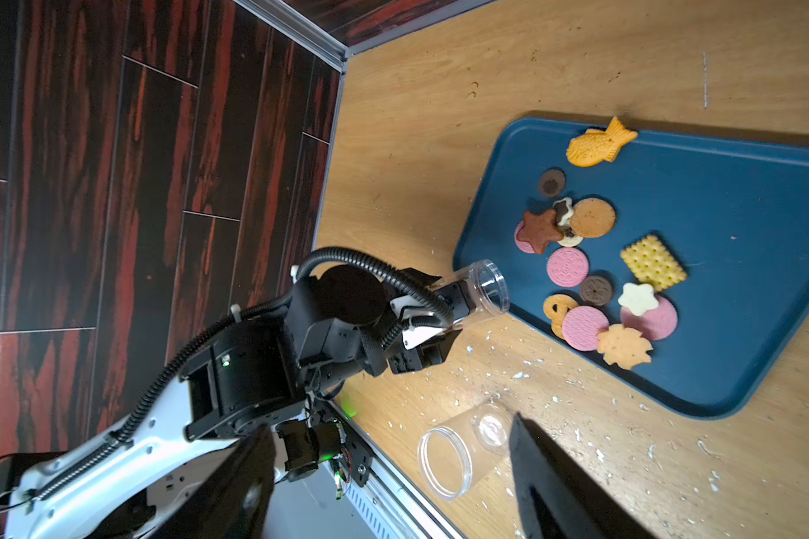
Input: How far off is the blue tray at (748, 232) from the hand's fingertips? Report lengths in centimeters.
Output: 34.8 centimetres.
